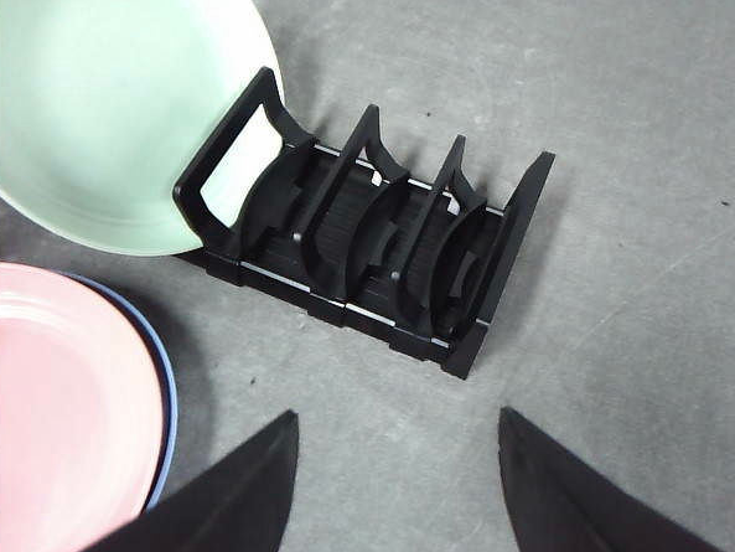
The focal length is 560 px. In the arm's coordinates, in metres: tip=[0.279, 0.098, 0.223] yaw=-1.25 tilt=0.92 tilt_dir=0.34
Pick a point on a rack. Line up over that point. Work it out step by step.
Rack: at (363, 247)
Going straight down, the gripper lands at: (402, 548)
Gap right in the image ≈ -0.025 m
Gap up in the image ≈ 0.171 m
Image right, in the arm's axes = (cos(yaw), sin(yaw)) = (cos(-1.25), sin(-1.25)) = (0.315, -0.949)
Image up, in the arm's axes = (-sin(yaw), cos(yaw)) = (0.949, 0.315)
Move = gap right * image right + gap up * image up = -0.025 * (0.315, -0.949) + 0.171 * (0.949, 0.315) = (0.154, 0.078) m
Target = tip + move = (0.279, 0.098) + (0.154, 0.078) = (0.433, 0.176) m
Distance to move = sqrt(0.154^2 + 0.078^2) = 0.173 m
Lined up before the move (within 0.02 m)? 0.173 >= 0.02, so no
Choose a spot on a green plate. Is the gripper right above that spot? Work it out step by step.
Green plate: at (109, 109)
Going straight down, the gripper lands at: (402, 548)
Gap right in the image ≈ -0.169 m
Gap up in the image ≈ 0.216 m
Image right, in the arm's axes = (cos(yaw), sin(yaw)) = (cos(-1.25), sin(-1.25)) = (0.315, -0.949)
Image up, in the arm's axes = (-sin(yaw), cos(yaw)) = (0.949, 0.315)
Move = gap right * image right + gap up * image up = -0.169 * (0.315, -0.949) + 0.216 * (0.949, 0.315) = (0.152, 0.228) m
Target = tip + move = (0.279, 0.098) + (0.152, 0.228) = (0.431, 0.326) m
Distance to move = sqrt(0.152^2 + 0.228^2) = 0.274 m
Lined up (within 0.02 m)? 0.274 >= 0.02, so no
